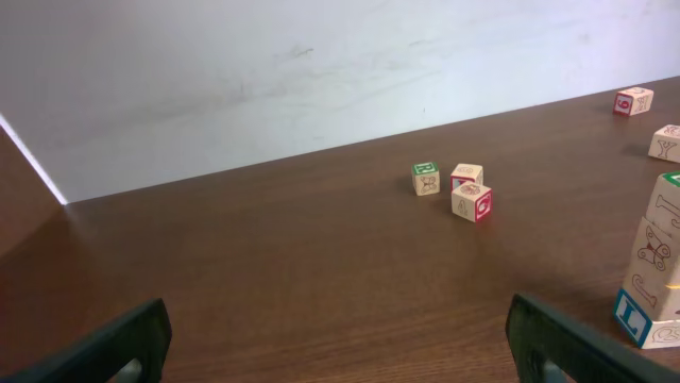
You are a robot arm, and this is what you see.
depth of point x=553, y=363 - 7.8 cm
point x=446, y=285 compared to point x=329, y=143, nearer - point x=446, y=285
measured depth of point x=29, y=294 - 43.2 cm
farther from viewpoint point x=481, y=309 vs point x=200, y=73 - point x=200, y=73
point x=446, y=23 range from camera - 52.8 cm
